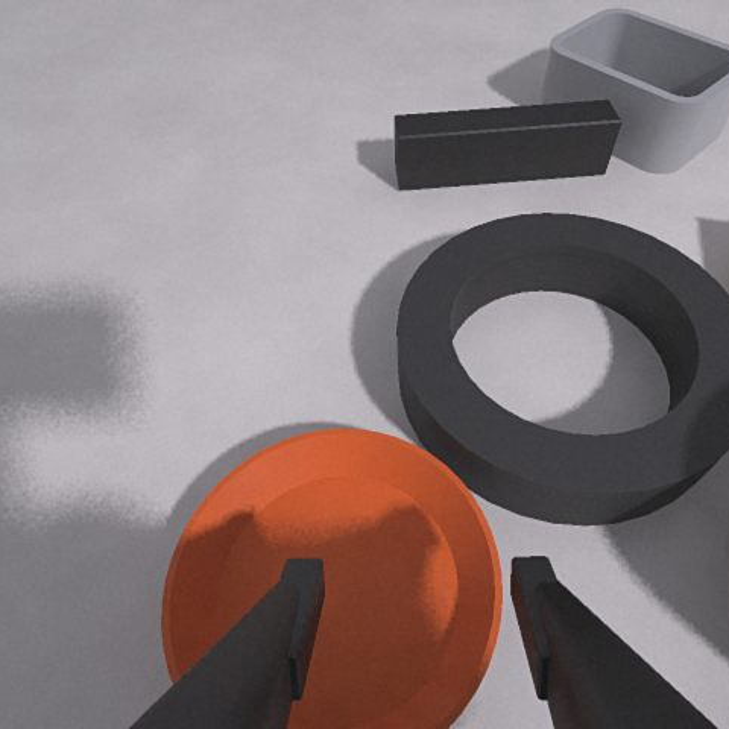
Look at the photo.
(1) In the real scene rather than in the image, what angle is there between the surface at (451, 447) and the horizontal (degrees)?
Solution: 89 degrees
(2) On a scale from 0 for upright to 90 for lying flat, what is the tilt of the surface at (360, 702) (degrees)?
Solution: 90 degrees
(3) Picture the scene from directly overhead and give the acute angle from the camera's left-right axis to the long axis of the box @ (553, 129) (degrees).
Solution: 4 degrees
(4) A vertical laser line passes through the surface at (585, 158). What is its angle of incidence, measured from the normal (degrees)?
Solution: 90 degrees
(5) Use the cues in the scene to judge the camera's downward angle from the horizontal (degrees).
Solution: 54 degrees
